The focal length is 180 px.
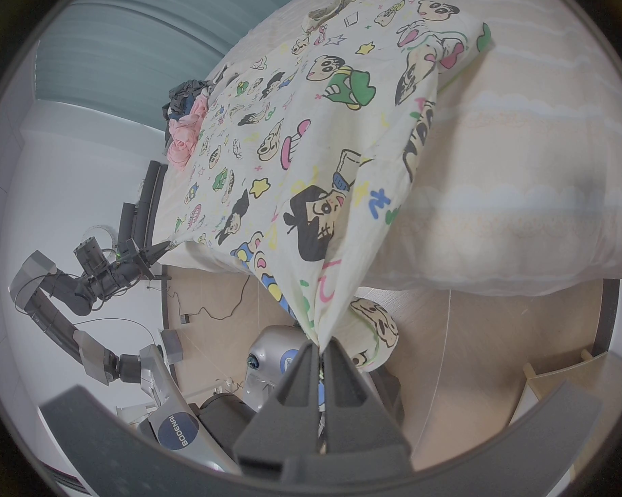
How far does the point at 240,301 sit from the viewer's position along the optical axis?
0.96 metres

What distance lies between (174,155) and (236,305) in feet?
2.73

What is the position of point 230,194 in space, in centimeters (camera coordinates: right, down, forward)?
(-11.7, -7.8, 23.6)

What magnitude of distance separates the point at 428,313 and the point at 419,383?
23.6 cm

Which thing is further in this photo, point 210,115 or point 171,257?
point 171,257

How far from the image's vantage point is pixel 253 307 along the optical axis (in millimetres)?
883

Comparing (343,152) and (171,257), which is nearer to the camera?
(343,152)

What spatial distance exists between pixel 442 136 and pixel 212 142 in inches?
16.56

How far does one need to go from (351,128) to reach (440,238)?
100 mm

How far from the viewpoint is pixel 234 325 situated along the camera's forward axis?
3.199 feet

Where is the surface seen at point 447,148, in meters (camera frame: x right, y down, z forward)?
(0.097, -0.071, 0.094)

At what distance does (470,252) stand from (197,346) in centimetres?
194.4

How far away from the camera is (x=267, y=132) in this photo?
19.1 centimetres

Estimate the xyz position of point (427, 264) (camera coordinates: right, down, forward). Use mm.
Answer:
(91, 13, 121)

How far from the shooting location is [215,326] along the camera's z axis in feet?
3.67

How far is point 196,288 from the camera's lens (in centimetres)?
137.6

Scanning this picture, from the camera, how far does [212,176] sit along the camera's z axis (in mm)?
289

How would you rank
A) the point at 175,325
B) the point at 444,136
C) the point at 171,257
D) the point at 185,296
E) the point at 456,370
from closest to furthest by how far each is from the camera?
the point at 444,136
the point at 456,370
the point at 171,257
the point at 185,296
the point at 175,325

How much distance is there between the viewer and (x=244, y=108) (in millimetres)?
255

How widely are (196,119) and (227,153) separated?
456 millimetres

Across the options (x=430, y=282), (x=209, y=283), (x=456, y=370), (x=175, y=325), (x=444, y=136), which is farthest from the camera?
(x=175, y=325)

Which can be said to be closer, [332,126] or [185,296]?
[332,126]

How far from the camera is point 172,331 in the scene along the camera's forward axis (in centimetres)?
173.9
